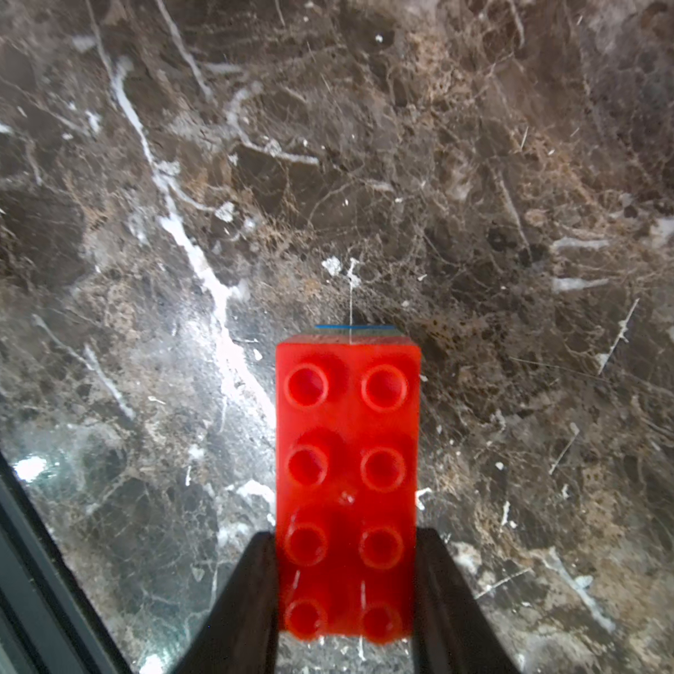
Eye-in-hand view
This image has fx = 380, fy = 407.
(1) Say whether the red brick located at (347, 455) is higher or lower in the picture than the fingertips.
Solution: higher
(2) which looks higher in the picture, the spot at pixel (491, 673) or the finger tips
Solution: the finger tips
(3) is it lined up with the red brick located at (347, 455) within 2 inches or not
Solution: yes
